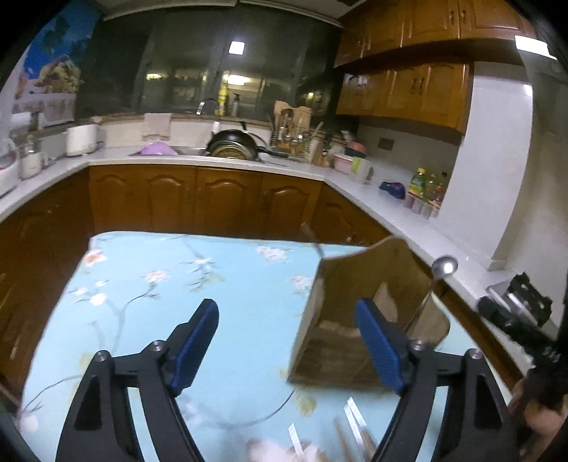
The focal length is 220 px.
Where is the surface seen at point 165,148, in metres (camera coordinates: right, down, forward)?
(-0.746, -0.583, 1.115)

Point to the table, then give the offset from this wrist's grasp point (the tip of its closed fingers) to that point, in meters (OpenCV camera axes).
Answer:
[149, 284], offset (-0.219, 0.032, 0.167)

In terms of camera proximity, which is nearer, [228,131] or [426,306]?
[426,306]

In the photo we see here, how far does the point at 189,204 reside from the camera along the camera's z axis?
109.1 centimetres

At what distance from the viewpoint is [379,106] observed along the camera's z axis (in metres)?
1.111

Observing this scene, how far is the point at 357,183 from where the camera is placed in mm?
1322

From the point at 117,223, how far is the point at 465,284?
1580mm

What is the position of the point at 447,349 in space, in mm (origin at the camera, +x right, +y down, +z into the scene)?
(290, 193, 285)

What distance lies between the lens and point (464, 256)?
1.935 feet

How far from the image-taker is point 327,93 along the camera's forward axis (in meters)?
1.588

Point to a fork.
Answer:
(312, 238)

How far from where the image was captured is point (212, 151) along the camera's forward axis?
1.110 meters

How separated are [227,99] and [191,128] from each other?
337 millimetres

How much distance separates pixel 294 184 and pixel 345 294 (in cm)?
105.7

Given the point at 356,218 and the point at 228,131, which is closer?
the point at 356,218

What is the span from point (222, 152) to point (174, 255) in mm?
899

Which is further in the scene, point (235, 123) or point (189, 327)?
point (235, 123)

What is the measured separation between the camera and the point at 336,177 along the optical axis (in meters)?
1.285

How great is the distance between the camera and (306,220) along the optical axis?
1.323m
